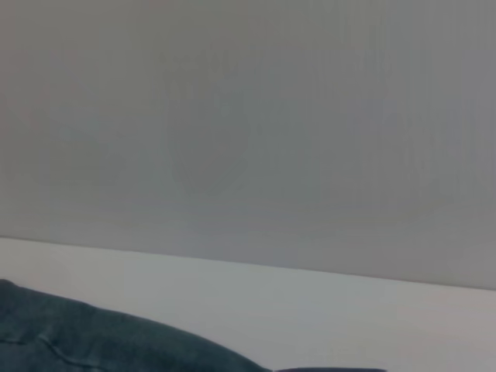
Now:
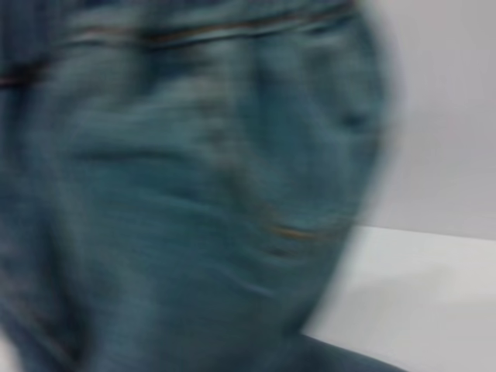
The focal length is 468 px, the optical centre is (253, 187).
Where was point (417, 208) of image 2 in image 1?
[147, 234]
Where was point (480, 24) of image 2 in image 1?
[168, 98]
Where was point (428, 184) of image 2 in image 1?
[152, 214]
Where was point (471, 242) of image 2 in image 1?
[182, 260]
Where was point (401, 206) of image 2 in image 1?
[137, 232]
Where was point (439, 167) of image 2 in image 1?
[157, 201]
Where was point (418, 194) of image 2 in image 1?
[147, 222]
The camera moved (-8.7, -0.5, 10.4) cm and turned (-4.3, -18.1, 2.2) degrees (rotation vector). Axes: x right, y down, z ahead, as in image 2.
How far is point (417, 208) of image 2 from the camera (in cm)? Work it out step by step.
In image 1: (147, 234)
Lens distortion: small
Without the rotation = (147, 234) rotated by (4.3, 18.1, -2.2) degrees = (298, 199)
Disparity in x = 298 - 417 = -119 px
Pixels from centre = 298 - 253 = 45 px
Depth = (focal length * move right - pixels from centre * move ahead) / disparity = (468 * (-8.7) - 45 * 10.4) / (-119) = (-4071.6 - 468) / (-119) = -4539.6 / (-119) = 38.1 cm
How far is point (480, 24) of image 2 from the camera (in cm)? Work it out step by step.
In image 1: (168, 98)
Lens distortion: small
Without the rotation = (168, 98) rotated by (4.3, 18.1, -2.2) degrees = (313, 62)
Disparity in x = 313 - 480 = -167 px
Pixels from centre = 313 - 253 = 60 px
Depth = (focal length * move right - pixels from centre * move ahead) / disparity = (468 * (-8.7) - 60 * 10.4) / (-167) = (-4071.6 - 624) / (-167) = -4695.6 / (-167) = 28.1 cm
